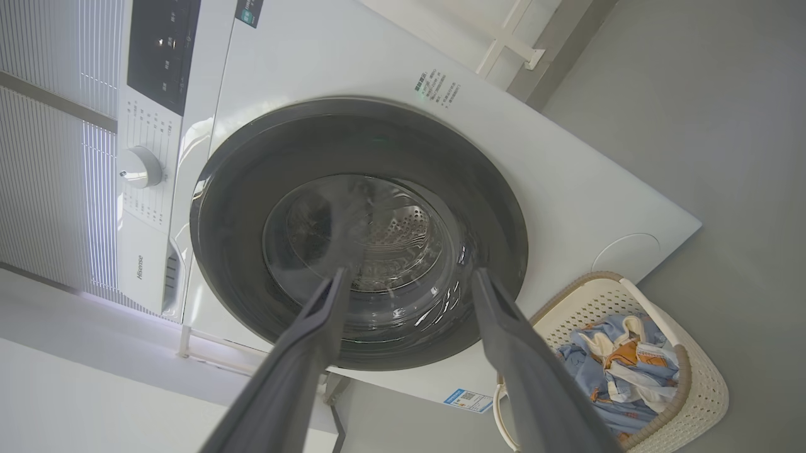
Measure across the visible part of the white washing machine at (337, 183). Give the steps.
Real span: about 77.9 cm
Endpoints: (119, 119), (645, 275)
Apparent span = sqrt((645 - 119)^2 + (275 - 119)^2) = 549 px
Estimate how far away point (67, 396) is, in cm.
121.3
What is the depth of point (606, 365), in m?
0.413
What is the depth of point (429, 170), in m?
0.354
